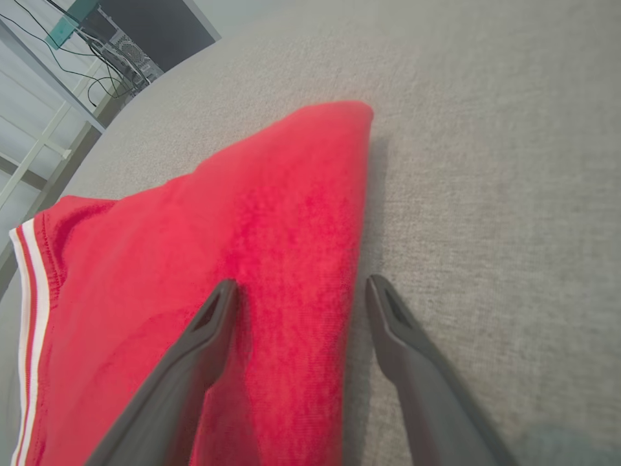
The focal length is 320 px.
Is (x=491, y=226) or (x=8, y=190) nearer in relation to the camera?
(x=491, y=226)

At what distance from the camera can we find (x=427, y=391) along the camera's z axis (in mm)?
66

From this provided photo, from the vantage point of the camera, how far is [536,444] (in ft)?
0.216

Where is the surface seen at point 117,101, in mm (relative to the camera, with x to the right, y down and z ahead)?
(-968, -656, 1597)

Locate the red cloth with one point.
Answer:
(208, 259)

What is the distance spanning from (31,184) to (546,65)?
2170mm

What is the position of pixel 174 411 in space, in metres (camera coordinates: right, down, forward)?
(-0.028, 0.037, 0.061)

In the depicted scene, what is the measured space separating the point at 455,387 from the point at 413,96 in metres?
0.127

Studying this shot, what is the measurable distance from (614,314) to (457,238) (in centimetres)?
4.2

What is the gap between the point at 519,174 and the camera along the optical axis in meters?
0.100

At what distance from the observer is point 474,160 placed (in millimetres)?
113

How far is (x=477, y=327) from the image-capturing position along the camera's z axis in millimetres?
85

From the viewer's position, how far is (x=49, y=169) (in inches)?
65.55

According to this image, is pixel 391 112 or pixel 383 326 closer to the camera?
pixel 383 326

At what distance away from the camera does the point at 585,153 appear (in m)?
0.091

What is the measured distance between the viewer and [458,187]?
0.111 meters

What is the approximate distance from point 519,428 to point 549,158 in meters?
0.076
